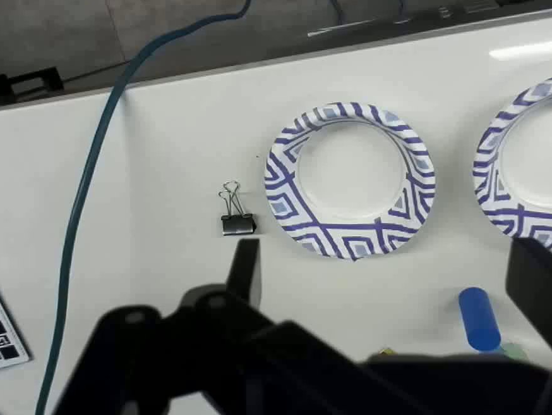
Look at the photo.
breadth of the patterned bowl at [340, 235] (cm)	15.0
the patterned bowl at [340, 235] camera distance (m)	0.443
